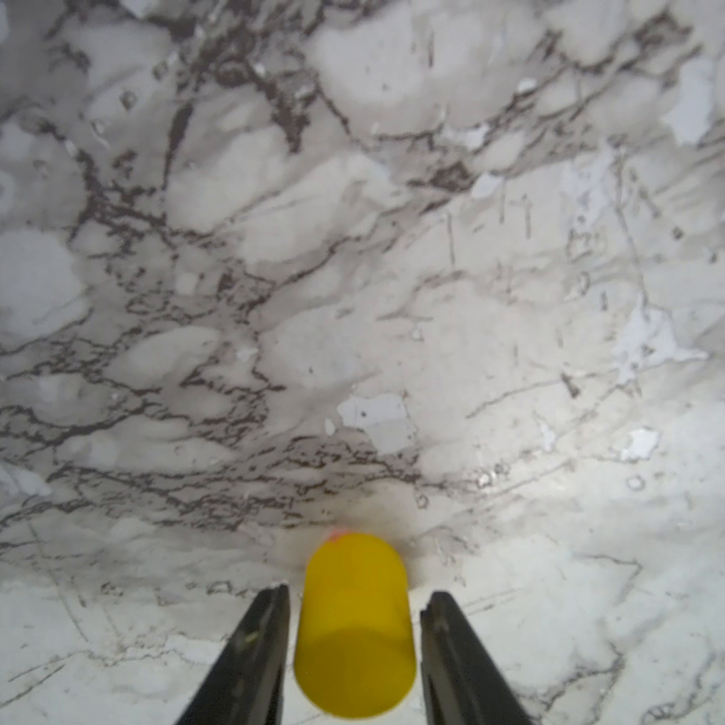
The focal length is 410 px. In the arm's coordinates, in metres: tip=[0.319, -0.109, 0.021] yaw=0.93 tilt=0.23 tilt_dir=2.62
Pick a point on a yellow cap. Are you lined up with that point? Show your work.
Yellow cap: at (353, 645)
Where the gripper would land: (349, 606)
Error right in the picture: about 0.001 m
Error up in the picture: about 0.003 m
Picture right, in the arm's axes = (cos(yaw), sin(yaw)) = (cos(0.93), sin(0.93)) = (0.598, 0.802)
Picture up, in the arm's axes = (-sin(yaw), cos(yaw)) = (-0.802, 0.598)
Move = error right * picture right + error up * picture up = 0.001 * (0.598, 0.802) + 0.003 * (-0.802, 0.598) = (-0.002, 0.003) m
Goal = tip + move = (0.319, -0.109) + (-0.002, 0.003) = (0.317, -0.106) m
Distance to move = sqrt((-0.002)^2 + 0.003^2) = 0.004 m
Lined up (within 0.02 m)? 0.004 < 0.02, so yes
